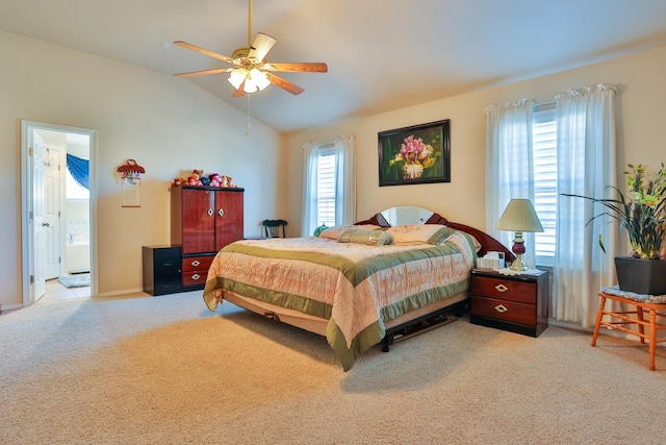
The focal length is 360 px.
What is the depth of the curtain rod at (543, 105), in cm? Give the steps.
Edge pixels: (533, 106), (555, 105)
Actual size ~ 22.7 cm
Size in pixels = sqrt((555 - 533)**2 + (106 - 105)**2) = 22 px
Distance from the camera = focal length * actual size / size in pixels = 360 * 22.7 / 22 = 371.5 cm
